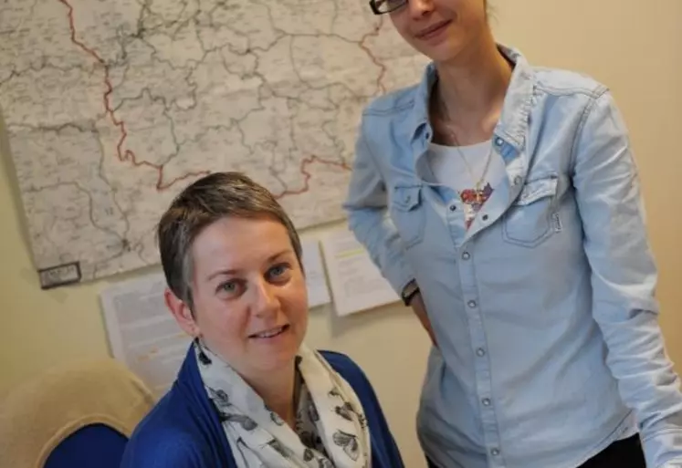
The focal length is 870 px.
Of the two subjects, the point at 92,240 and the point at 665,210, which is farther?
the point at 665,210

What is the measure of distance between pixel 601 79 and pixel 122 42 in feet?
3.99

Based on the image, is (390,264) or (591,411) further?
(390,264)

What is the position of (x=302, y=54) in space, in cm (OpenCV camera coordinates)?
(-8, -40, 191)

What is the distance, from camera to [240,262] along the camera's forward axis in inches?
45.0

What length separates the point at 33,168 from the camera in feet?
5.65

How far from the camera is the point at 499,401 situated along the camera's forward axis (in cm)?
132

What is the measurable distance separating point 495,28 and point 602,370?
43.5 inches

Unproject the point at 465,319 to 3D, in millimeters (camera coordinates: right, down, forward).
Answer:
(191, 132, 1330)

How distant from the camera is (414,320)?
2.08 m

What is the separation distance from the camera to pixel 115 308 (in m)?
1.81

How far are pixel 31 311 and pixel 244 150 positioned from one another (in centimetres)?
55

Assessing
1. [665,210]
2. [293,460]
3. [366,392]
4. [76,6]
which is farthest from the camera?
[665,210]

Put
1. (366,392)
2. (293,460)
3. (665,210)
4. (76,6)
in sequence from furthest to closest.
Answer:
(665,210)
(76,6)
(366,392)
(293,460)

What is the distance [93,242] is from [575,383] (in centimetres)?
101

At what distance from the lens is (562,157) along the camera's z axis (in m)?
1.21

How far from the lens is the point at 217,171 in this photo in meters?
1.86

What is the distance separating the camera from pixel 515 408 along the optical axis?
1312 mm

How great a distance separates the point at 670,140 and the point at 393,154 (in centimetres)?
123

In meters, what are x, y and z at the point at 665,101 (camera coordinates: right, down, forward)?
(0.87, -0.35, 2.32)

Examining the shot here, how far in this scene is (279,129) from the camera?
1904 millimetres

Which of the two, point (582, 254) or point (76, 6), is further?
point (76, 6)

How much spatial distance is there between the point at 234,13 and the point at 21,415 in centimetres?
92
